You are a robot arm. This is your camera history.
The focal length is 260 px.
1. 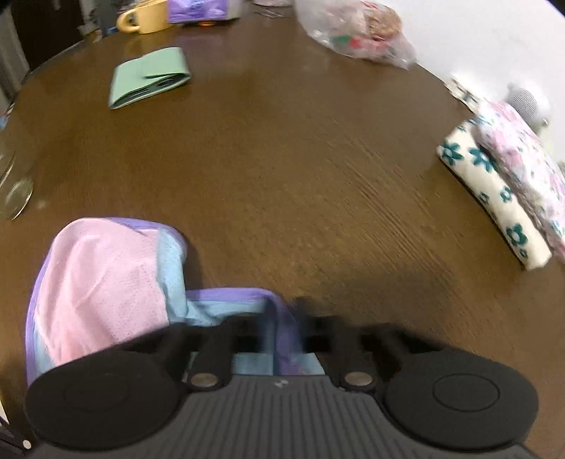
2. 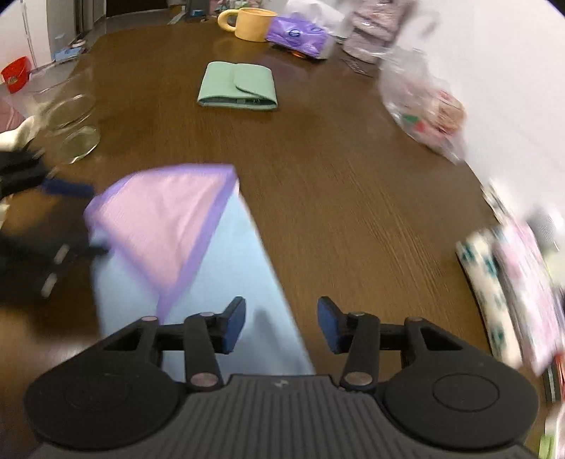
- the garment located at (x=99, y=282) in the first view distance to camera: 14 cm.
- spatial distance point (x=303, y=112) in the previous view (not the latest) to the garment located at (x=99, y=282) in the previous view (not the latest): 26 cm.
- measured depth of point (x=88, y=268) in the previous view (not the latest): 15 cm.
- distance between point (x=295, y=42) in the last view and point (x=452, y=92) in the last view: 39 cm.
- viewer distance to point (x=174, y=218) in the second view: 22 cm.
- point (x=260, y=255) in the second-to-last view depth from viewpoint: 19 cm.
